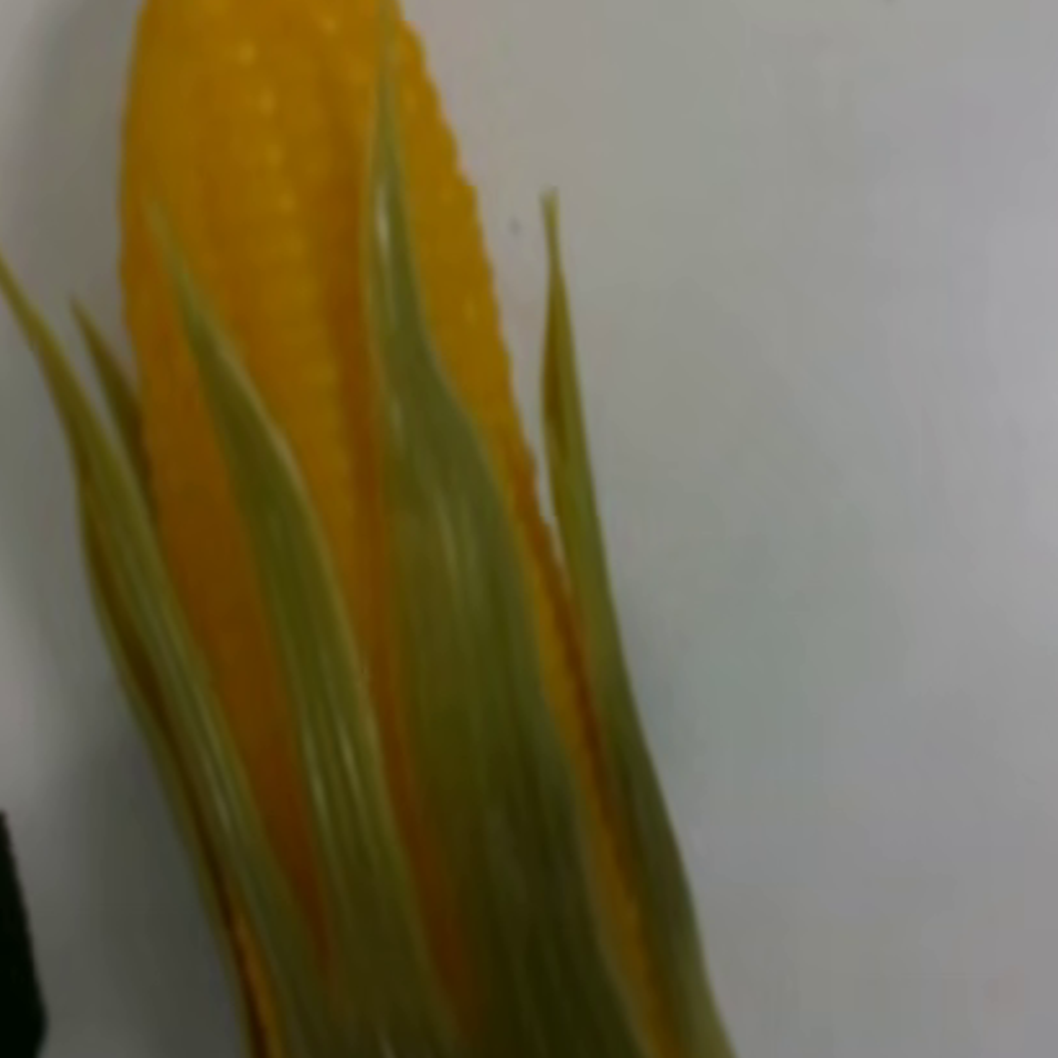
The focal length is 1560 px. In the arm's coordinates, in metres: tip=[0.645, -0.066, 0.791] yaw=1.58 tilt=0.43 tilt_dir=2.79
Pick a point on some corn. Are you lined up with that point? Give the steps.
Corn: at (359, 605)
Spot straight below the gripper: (555, 825)
Gap right in the image ~ -0.017 m
Gap up in the image ~ 0.020 m
Image right, in the arm's axes = (cos(yaw), sin(yaw)) = (cos(1.58), sin(1.58)) = (-0.009, 1.000)
Image up, in the arm's axes = (-sin(yaw), cos(yaw)) = (-1.000, -0.009)
Move = gap right * image right + gap up * image up = -0.017 * (-0.009, 1.000) + 0.020 * (-1.000, -0.009) = (-0.020, -0.017) m
Goal = tip + move = (0.645, -0.066) + (-0.020, -0.017) = (0.625, -0.083) m
Distance to move = sqrt((-0.020)**2 + (-0.017)**2) = 0.026 m
Lined up (within 0.02 m)? 0.026 >= 0.02, so no
